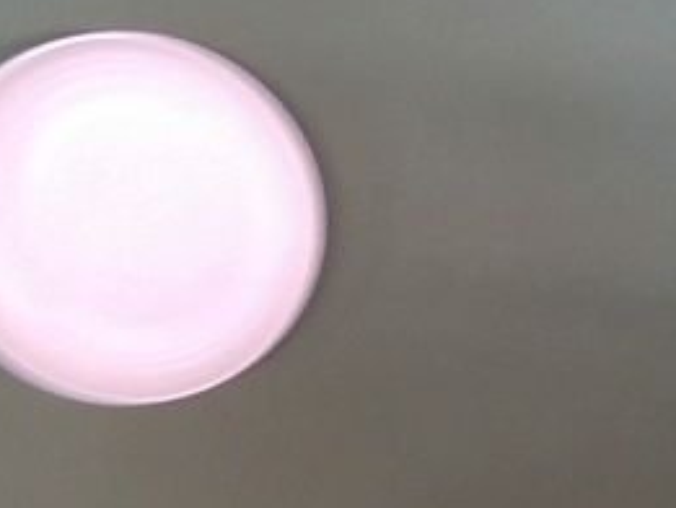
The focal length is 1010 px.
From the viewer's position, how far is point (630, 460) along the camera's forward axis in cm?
64.8

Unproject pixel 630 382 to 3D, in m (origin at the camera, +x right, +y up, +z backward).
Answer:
(0.190, -0.083, -0.633)

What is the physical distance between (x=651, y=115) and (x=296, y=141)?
212mm

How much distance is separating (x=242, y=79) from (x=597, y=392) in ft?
0.98

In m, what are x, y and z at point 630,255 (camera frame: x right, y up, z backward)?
(0.180, -0.001, -0.608)

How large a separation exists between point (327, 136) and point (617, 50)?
172 millimetres

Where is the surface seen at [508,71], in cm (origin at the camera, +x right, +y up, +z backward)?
(9.6, 10.1, -56.7)

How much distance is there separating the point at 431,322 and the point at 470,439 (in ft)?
0.28

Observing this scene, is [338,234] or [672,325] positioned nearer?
[338,234]

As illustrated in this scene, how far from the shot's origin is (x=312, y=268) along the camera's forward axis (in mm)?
557

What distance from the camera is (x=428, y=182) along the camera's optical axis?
0.58 metres

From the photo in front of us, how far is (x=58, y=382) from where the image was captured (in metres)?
0.56

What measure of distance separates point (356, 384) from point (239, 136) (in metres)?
0.16

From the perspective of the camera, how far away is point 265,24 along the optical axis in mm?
544

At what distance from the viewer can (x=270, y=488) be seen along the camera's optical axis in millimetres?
617

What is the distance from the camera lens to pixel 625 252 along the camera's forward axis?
23.91 inches

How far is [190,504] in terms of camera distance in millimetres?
612

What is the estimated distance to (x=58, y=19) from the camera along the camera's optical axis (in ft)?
1.74

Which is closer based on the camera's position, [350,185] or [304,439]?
[350,185]

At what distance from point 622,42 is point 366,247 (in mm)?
186
